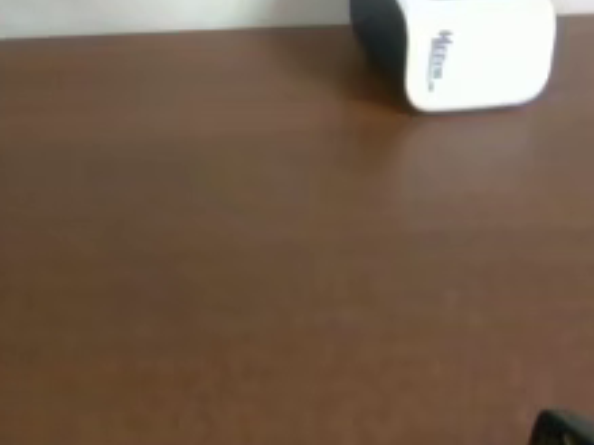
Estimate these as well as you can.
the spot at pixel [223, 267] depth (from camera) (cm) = 40
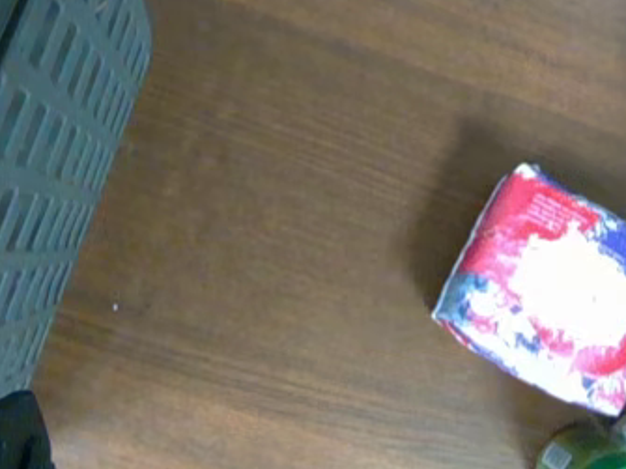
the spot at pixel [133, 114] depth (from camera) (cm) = 44
